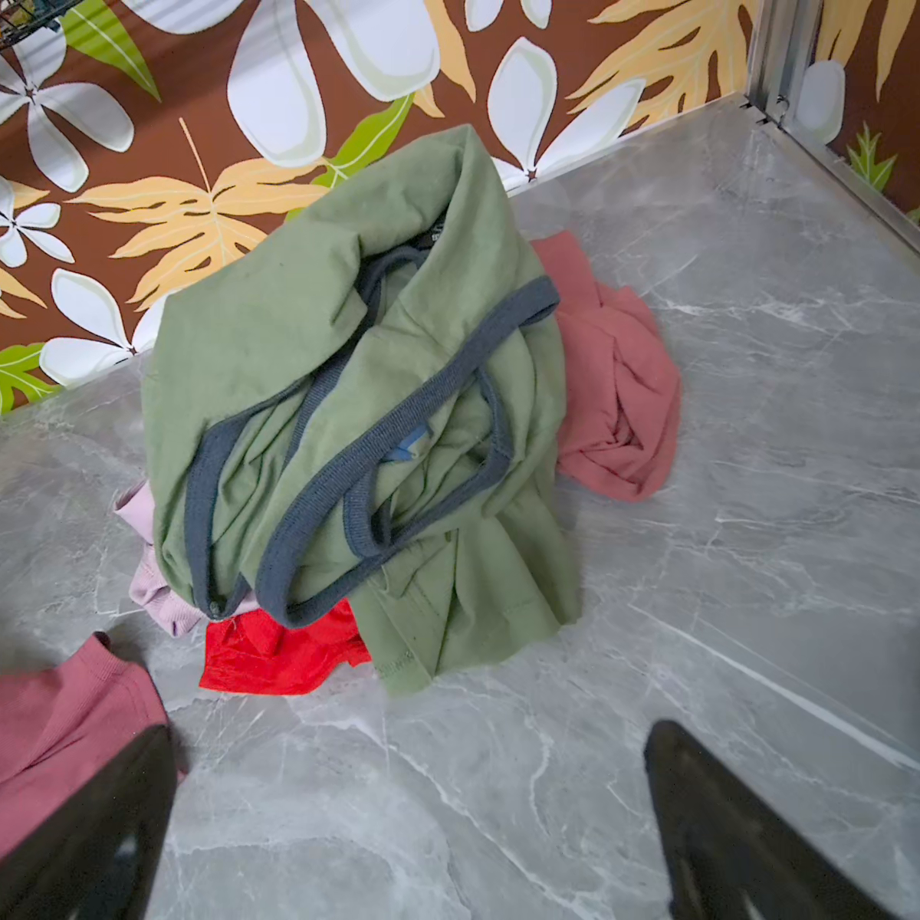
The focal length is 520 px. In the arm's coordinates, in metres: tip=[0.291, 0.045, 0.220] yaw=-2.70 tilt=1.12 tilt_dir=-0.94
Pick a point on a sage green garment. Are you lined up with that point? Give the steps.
Sage green garment: pixel (476, 592)
Where the gripper would land if lowered straight down: (557, 809)
Error right in the picture ≈ -0.021 m
Error up in the picture ≈ 0.093 m
Picture right, in the arm's axes = (cos(yaw), sin(yaw)) = (cos(-2.70), sin(-2.70)) = (-0.904, -0.427)
Picture up, in the arm's axes = (-sin(yaw), cos(yaw)) = (0.427, -0.904)
Move = error right · picture right + error up · picture up = -0.021 · (-0.904, -0.427) + 0.093 · (0.427, -0.904) = (0.059, -0.075) m
Goal = tip + move = (0.291, 0.045) + (0.059, -0.075) = (0.350, -0.030) m
Length of the move = √(0.059² + (-0.075)²) = 0.095 m
Lined up (within 0.02 m)? 0.095 ≥ 0.02, so no
